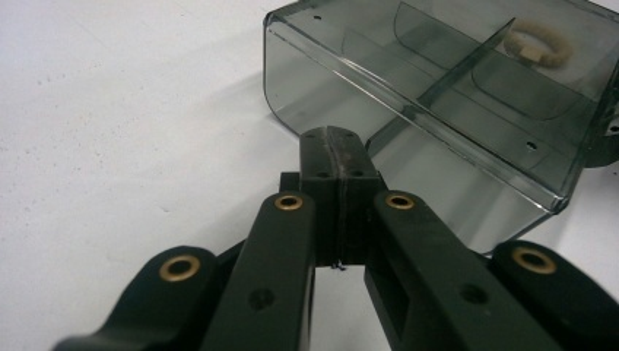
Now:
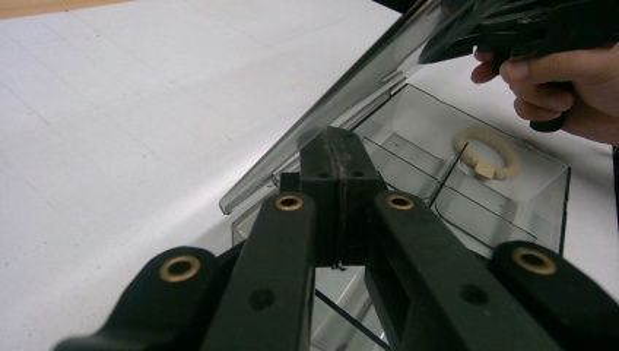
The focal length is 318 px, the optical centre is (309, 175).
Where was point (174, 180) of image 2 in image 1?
[211, 32]
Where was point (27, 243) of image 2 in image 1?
[82, 62]
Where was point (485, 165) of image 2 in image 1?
[531, 50]
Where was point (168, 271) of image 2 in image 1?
on the gripper
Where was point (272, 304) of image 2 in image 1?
on the gripper
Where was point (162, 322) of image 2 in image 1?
on the gripper
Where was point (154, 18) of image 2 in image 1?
out of view
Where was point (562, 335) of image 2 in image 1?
on the gripper
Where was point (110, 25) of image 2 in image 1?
out of view
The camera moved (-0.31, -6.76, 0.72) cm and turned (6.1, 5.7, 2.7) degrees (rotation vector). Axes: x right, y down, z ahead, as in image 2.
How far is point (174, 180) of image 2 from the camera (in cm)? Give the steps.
Same point in image 1: (211, 32)
Lens distortion: small
With the camera's turn undone = (211, 32) rotated by (-6.1, -5.7, -2.7) degrees = (174, 72)
Shift in y = 72 - 180 = -108 px
Pixels from centre = 72 - 175 = -103 px
Depth = (focal length · move down - pixels from centre · move ahead) / shift = (318 · (-6.76) - (-103) · 0.72) / (-108) = (-2149.68 - (-74.16)) / (-108) = -2075.52 / (-108) = 19.2 cm
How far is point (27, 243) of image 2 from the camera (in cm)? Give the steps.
Same point in image 1: (82, 62)
Lens distortion: small
With the camera's turn undone = (82, 62) rotated by (-6.1, -5.7, -2.7) degrees = (34, 103)
Shift in y = 103 - 243 = -140 px
Pixels from centre = 103 - 175 = -72 px
Depth = (focal length · move down - pixels from centre · move ahead) / shift = (318 · (-6.76) - (-72) · 0.72) / (-140) = (-2149.68 - (-51.84)) / (-140) = -2097.84 / (-140) = 15.0 cm
